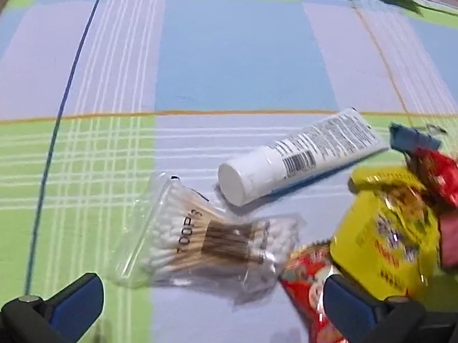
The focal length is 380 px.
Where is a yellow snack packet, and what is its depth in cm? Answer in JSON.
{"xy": [386, 240], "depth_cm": 22.1}
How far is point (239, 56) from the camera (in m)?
0.317
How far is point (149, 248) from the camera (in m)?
0.211
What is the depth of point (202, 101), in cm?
28.5
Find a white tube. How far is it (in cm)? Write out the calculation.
Location: (343, 138)
Opposite edges: (291, 136), (308, 177)
Span in the image = √((308 - 291)² + (177 - 136)²) = 44 px
Real span ≈ 2.9 cm
Depth = focal length · real span / span in the image = 380 · 2.9 / 44 = 25.0 cm
